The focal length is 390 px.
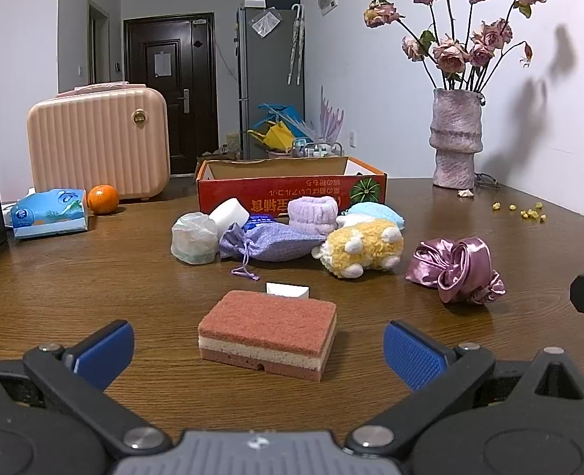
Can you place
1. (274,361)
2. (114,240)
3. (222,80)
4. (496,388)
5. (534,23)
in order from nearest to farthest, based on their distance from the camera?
(496,388), (274,361), (114,240), (534,23), (222,80)

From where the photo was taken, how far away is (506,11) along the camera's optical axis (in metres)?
0.826

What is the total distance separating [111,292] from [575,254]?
657 mm

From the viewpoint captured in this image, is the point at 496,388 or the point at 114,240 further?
the point at 114,240

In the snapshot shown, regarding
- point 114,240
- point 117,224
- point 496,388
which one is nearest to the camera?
point 496,388

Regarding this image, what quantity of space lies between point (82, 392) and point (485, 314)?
0.380 meters

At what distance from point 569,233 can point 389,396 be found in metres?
0.566

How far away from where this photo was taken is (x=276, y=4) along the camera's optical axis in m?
2.993

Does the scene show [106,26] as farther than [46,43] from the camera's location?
Yes

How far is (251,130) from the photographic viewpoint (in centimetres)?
309.4

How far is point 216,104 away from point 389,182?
14.147 feet

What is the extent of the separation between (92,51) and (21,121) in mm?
1392

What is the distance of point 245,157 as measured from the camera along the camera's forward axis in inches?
135.98

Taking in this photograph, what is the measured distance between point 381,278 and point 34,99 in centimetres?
300.8

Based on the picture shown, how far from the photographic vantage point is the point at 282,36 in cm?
305.6

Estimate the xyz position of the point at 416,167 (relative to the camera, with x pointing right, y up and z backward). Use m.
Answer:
(0.504, 0.277, -1.518)

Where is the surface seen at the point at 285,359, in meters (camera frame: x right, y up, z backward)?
(-0.004, -0.089, -0.279)

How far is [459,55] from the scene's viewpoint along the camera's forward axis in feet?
2.175

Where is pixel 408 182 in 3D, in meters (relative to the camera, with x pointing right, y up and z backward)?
(0.296, 0.138, -0.958)

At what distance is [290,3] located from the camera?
300.4cm

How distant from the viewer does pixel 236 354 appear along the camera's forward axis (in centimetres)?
28.9

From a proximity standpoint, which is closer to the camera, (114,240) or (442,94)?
(114,240)

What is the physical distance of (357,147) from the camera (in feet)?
7.076
